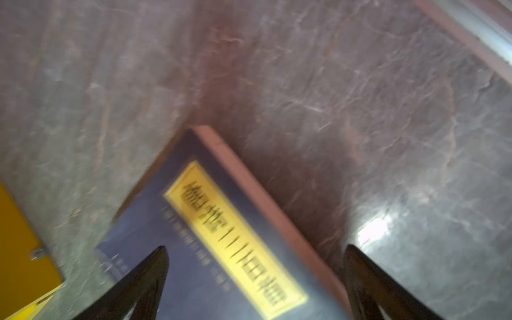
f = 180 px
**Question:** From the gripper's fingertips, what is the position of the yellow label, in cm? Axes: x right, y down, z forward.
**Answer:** [-1.9, -0.8, 1.7]

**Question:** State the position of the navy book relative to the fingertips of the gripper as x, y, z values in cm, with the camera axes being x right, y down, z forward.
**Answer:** [-0.2, 1.4, 1.4]

